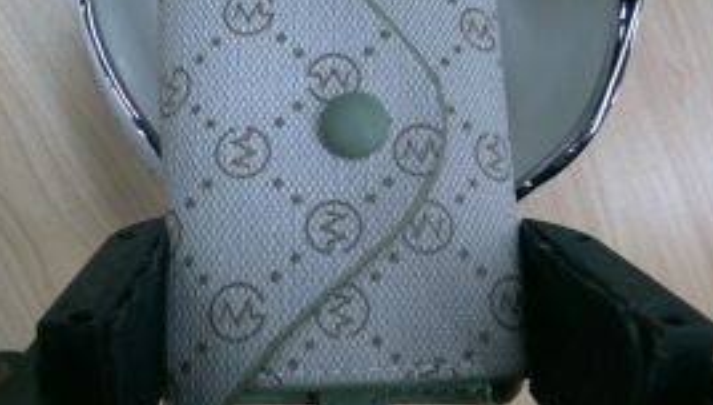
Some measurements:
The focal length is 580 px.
estimated depth of the grey monogrammed key pouch located at (336, 153):
84 millimetres
depth to the spot at (605, 70):
139 millimetres
the spot at (703, 54) camera distance:
304 millimetres
